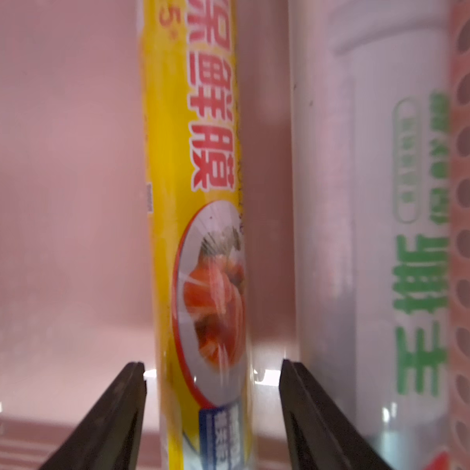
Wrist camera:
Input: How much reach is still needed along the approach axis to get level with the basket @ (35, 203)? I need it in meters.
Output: Around 0.071 meters.
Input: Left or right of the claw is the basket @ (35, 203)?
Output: Left.
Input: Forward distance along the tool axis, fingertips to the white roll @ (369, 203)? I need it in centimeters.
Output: Around 1.1 centimeters.
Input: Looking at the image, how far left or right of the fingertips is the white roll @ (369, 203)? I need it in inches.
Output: 1.8 inches right.
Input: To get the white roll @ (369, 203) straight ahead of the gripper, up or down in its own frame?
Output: Up.
